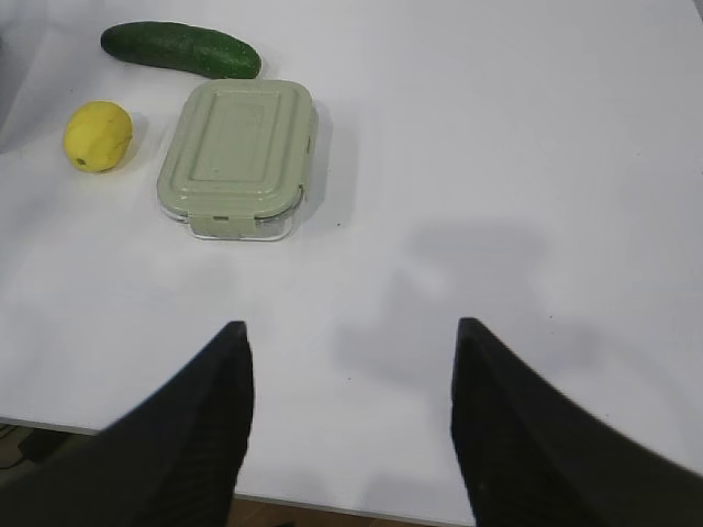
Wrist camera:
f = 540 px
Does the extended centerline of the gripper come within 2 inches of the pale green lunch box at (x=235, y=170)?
no
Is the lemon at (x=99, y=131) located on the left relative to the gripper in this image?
yes
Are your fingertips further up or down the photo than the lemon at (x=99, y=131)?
down
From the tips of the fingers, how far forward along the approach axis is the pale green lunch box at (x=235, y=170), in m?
0.269
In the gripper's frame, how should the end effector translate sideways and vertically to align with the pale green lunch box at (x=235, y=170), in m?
left 0.075, then down 0.037
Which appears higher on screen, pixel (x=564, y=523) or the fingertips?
the fingertips
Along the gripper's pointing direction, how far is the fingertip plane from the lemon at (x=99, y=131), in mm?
336
